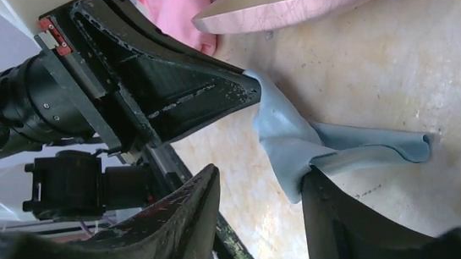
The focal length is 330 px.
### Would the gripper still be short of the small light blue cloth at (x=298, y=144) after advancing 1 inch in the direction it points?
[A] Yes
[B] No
B

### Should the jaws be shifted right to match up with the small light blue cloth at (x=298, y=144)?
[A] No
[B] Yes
B

